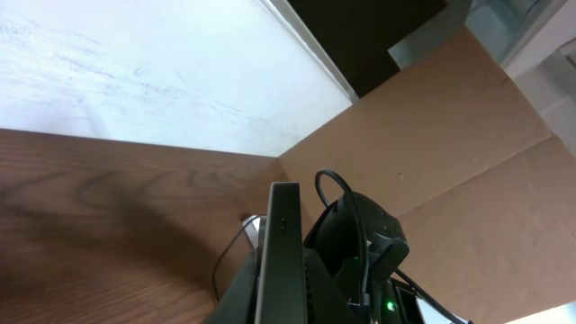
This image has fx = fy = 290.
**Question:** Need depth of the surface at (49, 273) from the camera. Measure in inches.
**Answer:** Approximately 13.3 in.

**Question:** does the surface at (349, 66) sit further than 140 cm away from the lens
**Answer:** No.

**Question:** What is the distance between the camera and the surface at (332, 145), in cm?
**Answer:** Approximately 106.0 cm.

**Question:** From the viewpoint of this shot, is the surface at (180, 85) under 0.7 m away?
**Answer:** Yes.

